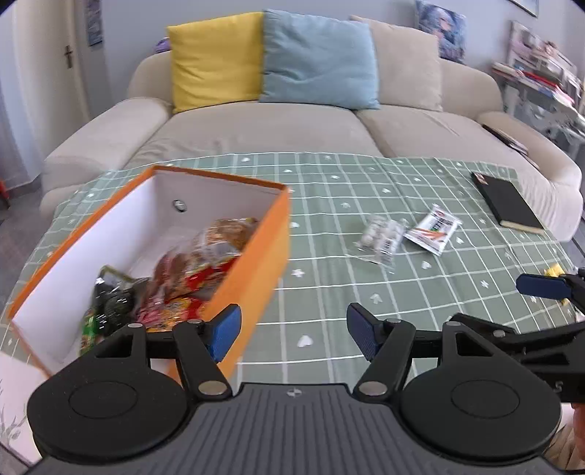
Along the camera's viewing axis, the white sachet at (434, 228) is 41.7cm out.
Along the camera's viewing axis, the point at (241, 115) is 81.4cm out.
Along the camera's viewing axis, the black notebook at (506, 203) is 48.6cm out.
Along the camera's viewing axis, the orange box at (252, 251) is 24.0cm out.
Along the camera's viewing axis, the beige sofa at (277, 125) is 74.1cm out.
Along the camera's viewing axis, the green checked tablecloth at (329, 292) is 34.1cm out.
